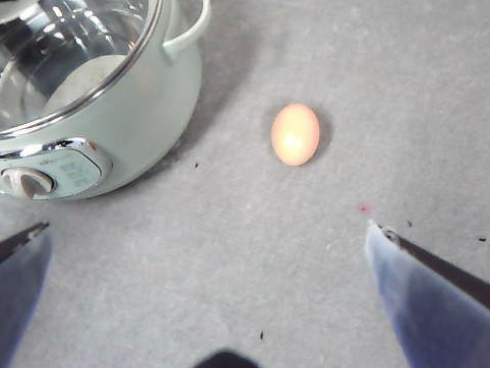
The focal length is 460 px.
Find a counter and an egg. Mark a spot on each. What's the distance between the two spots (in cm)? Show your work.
Counter: pixel (456, 56), depth ≈ 43.2 cm
Egg: pixel (295, 133), depth ≈ 39.3 cm
Offset across the image ≈ 17.4 cm
Depth offset = 43.2 - 39.3 = 3.9 cm
Straight-line distance = sqrt(offset across the image^2 + depth offset^2) = sqrt(17.4^2 + 3.9^2) = 17.8 cm
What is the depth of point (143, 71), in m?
0.358
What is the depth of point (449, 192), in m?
0.375
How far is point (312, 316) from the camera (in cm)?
35.5
